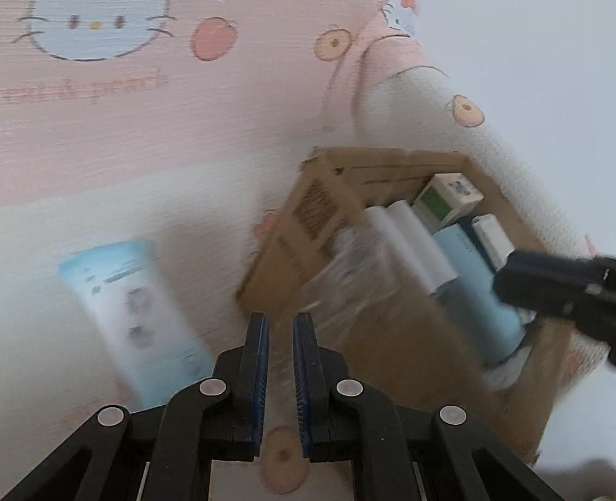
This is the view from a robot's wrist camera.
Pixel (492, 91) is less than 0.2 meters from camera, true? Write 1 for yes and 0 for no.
0
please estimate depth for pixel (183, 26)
Somewhere near 0.348 meters.
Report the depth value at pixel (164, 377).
Somewhere near 0.230 meters.
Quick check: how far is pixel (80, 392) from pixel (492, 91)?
The distance is about 0.658 meters.
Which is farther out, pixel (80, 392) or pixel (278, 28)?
Pixel (278, 28) is further away.
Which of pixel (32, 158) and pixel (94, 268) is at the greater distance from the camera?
Pixel (32, 158) sits farther back.
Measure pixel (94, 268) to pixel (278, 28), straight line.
The distance is about 0.424 meters.
